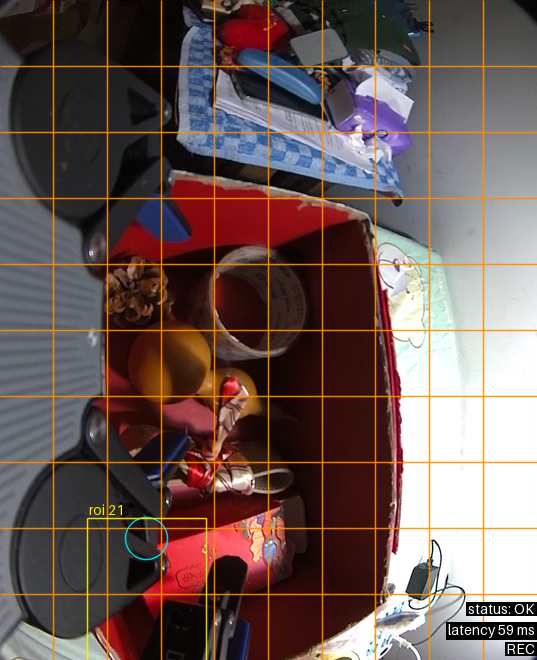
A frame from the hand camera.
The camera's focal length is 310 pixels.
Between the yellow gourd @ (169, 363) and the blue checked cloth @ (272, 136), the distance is 337 millimeters.
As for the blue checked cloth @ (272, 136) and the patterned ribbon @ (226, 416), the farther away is the blue checked cloth.
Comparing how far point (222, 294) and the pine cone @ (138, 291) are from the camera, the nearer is the pine cone @ (138, 291).
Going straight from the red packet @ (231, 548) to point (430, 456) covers 369 millimeters.
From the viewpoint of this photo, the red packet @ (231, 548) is 198 millimeters away.
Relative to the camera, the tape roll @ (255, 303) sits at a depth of 283 millimeters.
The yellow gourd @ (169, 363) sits 184 millimeters from the camera.
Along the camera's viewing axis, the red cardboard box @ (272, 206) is 161 millimeters out.
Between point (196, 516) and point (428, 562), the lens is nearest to point (196, 516).
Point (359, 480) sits 196 millimeters from the camera.
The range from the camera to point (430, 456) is 418 millimeters.
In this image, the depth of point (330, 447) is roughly 224 millimeters.
